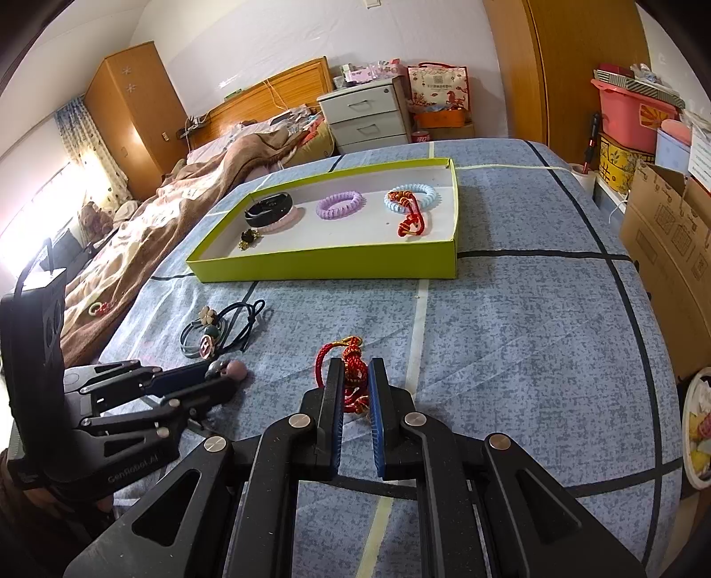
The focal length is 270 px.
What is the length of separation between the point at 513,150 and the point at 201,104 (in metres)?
2.503

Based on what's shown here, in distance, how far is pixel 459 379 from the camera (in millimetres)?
133

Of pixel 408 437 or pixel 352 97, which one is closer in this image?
pixel 408 437

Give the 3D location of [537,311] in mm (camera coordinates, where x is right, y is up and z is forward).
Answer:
(114, -8, 141)

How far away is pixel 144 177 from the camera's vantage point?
1744mm

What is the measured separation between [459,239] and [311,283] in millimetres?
125

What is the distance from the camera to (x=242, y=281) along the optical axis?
0.843ft

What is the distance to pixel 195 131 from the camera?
1759 mm

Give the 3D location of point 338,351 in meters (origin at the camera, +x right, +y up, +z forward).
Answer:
(-0.010, -0.033, 0.169)

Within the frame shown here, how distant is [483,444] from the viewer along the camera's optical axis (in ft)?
0.212

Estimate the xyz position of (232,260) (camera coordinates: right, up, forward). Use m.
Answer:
(-0.110, 0.035, 0.231)

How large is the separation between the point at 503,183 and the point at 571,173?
0.375ft

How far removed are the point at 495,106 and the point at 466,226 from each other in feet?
5.539

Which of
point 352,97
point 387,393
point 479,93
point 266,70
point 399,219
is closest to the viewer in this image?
point 387,393

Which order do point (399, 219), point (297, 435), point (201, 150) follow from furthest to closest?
point (201, 150)
point (399, 219)
point (297, 435)

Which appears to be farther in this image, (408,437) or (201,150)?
(201,150)

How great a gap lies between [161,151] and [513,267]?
8.356 ft

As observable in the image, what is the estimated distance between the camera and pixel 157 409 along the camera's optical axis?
0.117 meters

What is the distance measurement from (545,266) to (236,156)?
100.1 cm

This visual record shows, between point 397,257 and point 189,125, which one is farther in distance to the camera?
point 189,125

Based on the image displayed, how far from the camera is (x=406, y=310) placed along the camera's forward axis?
0.176 metres

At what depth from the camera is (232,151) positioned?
909mm

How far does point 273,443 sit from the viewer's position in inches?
2.60
